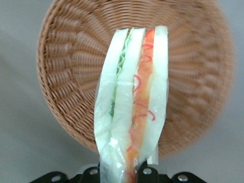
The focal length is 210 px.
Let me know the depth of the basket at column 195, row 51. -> Looks like 31.6cm.
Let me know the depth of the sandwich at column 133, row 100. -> Looks like 13.7cm.
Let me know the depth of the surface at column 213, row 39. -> Looks like 27.9cm.
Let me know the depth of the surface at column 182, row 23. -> Looks like 31.4cm.
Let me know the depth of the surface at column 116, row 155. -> Looks like 12.5cm.
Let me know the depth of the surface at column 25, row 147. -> Looks like 44.9cm.
